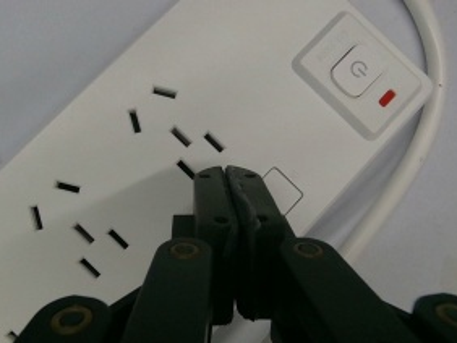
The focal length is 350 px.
To put the white power strip where the red indicator is, should it go right or left in the photo?

right

In this photo, with respect to the white power strip, does the push switch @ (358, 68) appear left or right?

right

Is the push switch thinner than 30 millimeters in width? (Y/N)

Y

